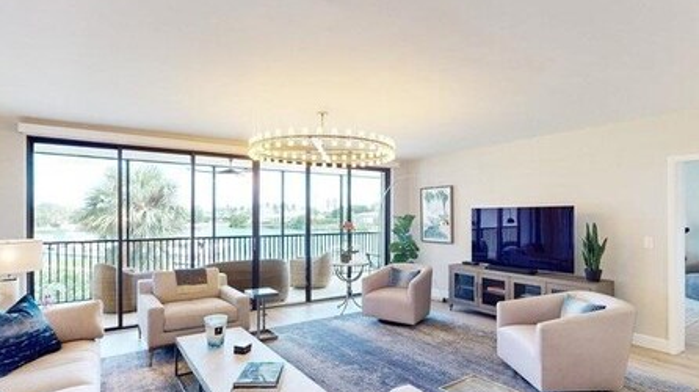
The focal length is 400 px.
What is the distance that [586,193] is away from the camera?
4697 millimetres

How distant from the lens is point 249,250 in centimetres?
584

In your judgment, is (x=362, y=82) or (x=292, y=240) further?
(x=292, y=240)

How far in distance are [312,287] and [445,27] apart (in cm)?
482

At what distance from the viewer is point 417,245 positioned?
6803 millimetres

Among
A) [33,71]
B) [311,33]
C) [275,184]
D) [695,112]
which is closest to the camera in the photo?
[311,33]

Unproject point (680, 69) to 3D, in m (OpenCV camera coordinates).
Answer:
(2.27, -0.86, 2.85)

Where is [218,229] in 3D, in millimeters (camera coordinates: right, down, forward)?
(-1848, 487, 5499)

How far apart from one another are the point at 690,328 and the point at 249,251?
18.6ft

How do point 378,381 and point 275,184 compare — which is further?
point 275,184

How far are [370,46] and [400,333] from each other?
323 centimetres

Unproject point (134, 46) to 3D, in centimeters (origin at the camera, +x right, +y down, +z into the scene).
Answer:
(-130, -89, 240)

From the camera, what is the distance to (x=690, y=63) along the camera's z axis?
2.73 meters

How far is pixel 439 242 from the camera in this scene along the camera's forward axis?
6.45m

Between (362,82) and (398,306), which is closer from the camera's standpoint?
(362,82)

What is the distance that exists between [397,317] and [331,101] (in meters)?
2.69

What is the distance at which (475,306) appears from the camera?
528cm

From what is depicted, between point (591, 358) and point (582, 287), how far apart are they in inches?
58.1

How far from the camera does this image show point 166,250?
5.21m

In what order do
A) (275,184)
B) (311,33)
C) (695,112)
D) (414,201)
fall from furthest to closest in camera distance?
(414,201) → (275,184) → (695,112) → (311,33)

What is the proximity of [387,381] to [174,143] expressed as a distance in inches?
143

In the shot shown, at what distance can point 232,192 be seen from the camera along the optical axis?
553 centimetres

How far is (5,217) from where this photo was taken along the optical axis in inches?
157
